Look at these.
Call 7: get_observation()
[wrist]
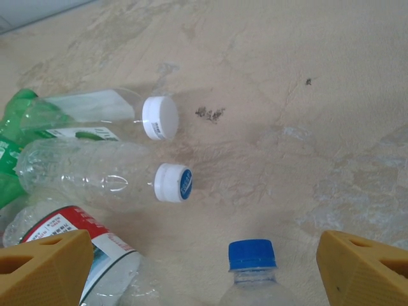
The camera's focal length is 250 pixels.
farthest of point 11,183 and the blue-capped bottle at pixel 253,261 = point 11,183
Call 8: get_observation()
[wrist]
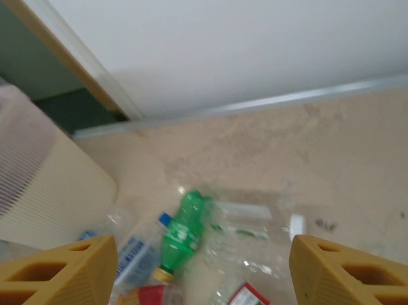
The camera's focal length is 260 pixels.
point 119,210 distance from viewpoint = 0.596 m
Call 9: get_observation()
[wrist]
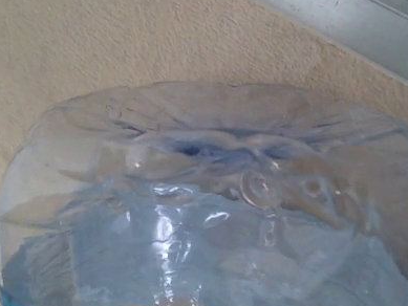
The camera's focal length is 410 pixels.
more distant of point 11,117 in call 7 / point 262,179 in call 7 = point 11,117 in call 7
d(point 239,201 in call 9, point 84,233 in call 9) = 0.025 m
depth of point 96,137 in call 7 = 0.241 m
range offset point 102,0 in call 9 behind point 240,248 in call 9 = 0.036 m
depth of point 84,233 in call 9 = 0.066 m
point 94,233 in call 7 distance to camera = 0.185 m
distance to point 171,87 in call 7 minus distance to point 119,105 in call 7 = 0.057 m
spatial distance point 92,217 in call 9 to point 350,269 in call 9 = 0.041 m
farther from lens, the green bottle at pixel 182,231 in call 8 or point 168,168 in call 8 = point 168,168 in call 8
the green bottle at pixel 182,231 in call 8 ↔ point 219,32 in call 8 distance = 0.423 m
